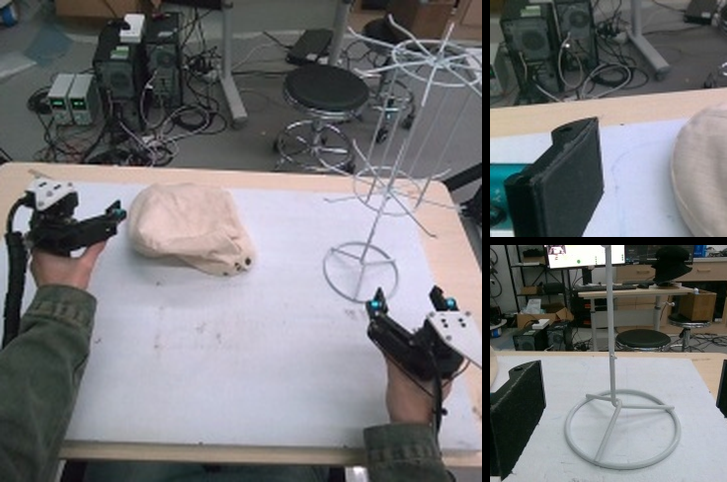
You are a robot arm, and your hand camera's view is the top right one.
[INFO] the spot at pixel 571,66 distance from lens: 5.3 ft.
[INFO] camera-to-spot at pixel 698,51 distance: 5.9 ft.
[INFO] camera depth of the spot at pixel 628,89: 5.1 ft.
